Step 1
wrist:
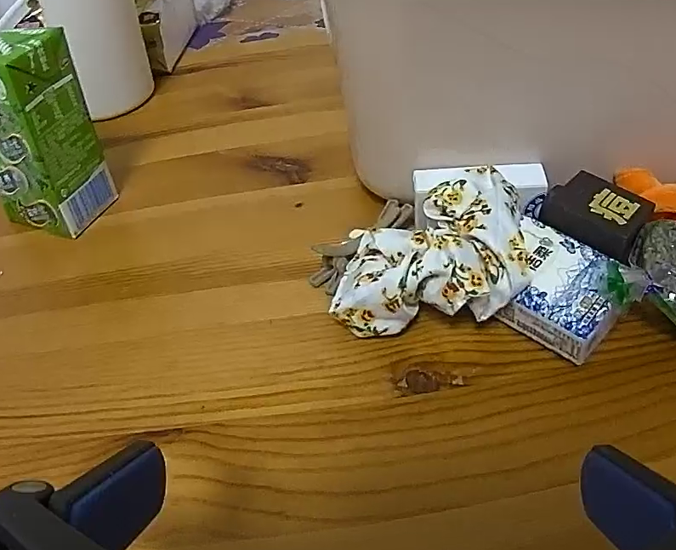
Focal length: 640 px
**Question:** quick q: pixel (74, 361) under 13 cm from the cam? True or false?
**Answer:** false

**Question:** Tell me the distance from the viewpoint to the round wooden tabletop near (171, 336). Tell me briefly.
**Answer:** About 27.0 cm from the camera.

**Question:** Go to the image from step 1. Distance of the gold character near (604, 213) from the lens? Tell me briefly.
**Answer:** The depth is 25.4 cm.

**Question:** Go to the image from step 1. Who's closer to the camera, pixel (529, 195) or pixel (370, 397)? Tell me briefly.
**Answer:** That's pixel (370, 397).

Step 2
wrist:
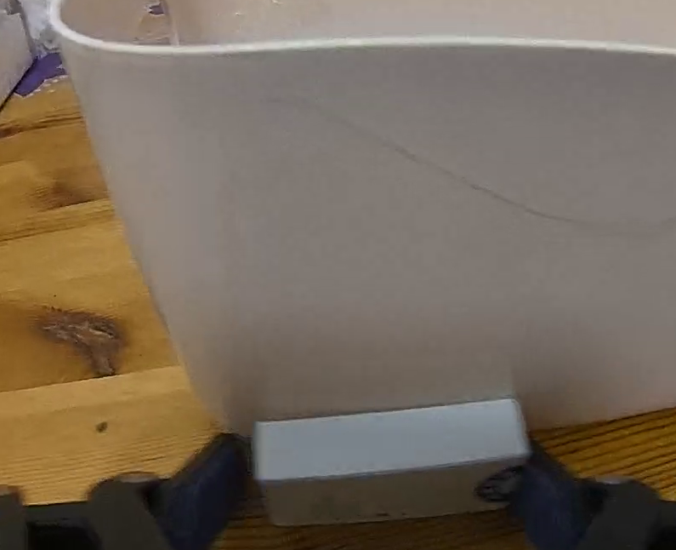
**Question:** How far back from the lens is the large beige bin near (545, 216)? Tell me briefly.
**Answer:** It's 10.0 cm away.

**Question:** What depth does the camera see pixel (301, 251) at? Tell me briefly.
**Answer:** About 10.4 cm.

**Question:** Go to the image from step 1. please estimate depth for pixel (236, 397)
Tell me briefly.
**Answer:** About 24.4 cm.

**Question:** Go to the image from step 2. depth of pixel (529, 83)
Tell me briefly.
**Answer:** Roughly 8.1 cm.

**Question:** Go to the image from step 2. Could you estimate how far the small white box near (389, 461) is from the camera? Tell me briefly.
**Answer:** Estimated at 13.0 cm.

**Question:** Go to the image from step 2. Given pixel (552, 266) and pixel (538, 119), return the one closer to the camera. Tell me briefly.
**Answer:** That would be pixel (538, 119).

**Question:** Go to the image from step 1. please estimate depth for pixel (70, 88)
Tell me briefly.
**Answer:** Its depth is about 29.9 cm.

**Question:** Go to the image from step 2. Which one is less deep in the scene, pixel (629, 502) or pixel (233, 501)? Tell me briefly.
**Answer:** Pixel (629, 502) is closer to the camera.

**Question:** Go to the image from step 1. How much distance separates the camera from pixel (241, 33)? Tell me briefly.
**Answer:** Roughly 52.7 cm.

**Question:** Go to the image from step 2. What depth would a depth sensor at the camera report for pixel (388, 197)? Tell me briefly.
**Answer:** It's roughly 9.5 cm from the lens.

